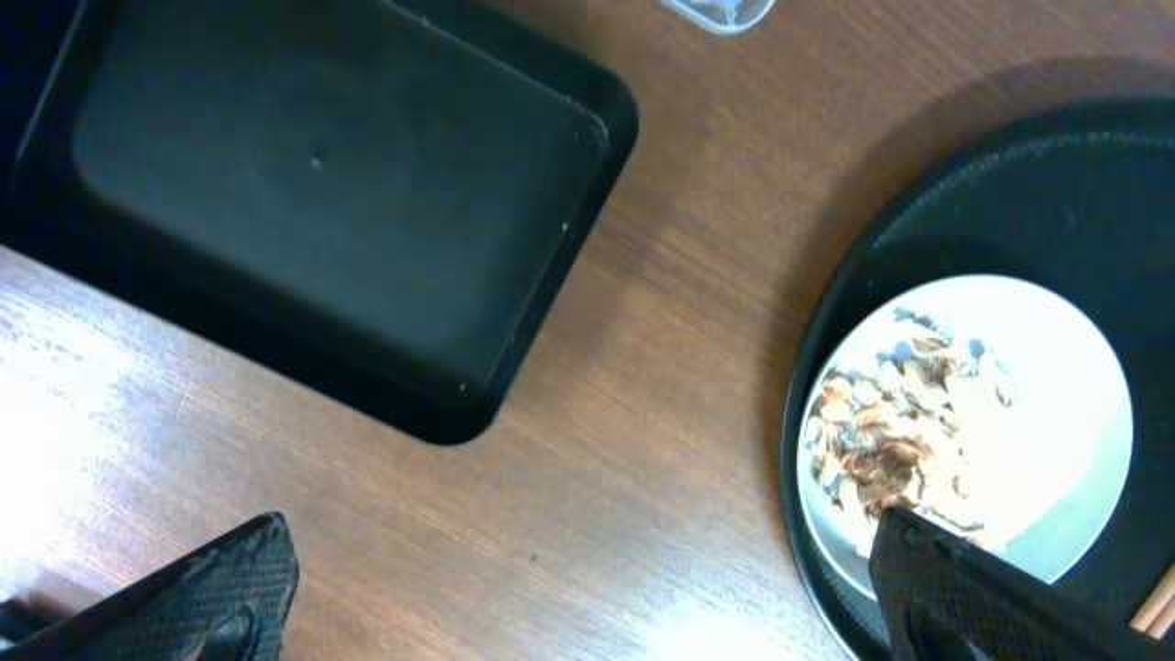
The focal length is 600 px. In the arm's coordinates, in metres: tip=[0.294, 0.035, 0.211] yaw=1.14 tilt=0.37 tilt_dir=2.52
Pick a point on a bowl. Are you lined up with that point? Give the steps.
Bowl: at (1001, 318)
Going straight down, the gripper lands at: (556, 356)
Gap right in the picture ≈ 0.242 m
Gap up in the picture ≈ 0.023 m
Picture right, in the arm's axes = (cos(yaw), sin(yaw)) = (cos(1.14), sin(1.14)) = (0.418, 0.909)
Picture up, in the arm's axes = (-sin(yaw), cos(yaw)) = (-0.909, 0.418)
Move = gap right × picture right + gap up × picture up = 0.242 × (0.418, 0.909) + 0.023 × (-0.909, 0.418) = (0.080, 0.230) m
Goal = tip + move = (0.294, 0.035) + (0.080, 0.230) = (0.374, 0.265) m
Length of the move = √(0.080² + 0.230²) = 0.244 m
Lined up (within 0.02 m)? 0.244 ≥ 0.02, so no
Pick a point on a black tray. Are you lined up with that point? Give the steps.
Black tray: at (1041, 210)
Going straight down, the gripper lands at: (556, 356)
Gap right in the picture ≈ 0.267 m
Gap up in the picture ≈ 0.083 m
Picture right, in the arm's axes = (cos(yaw), sin(yaw)) = (cos(1.14), sin(1.14)) = (0.418, 0.909)
Picture up, in the arm's axes = (-sin(yaw), cos(yaw)) = (-0.909, 0.418)
Move = gap right × picture right + gap up × picture up = 0.267 × (0.418, 0.909) + 0.083 × (-0.909, 0.418) = (0.036, 0.277) m
Goal = tip + move = (0.294, 0.035) + (0.036, 0.277) = (0.330, 0.312) m
Length of the move = √(0.036² + 0.277²) = 0.279 m
Lined up (within 0.02 m)? 0.279 ≥ 0.02, so no
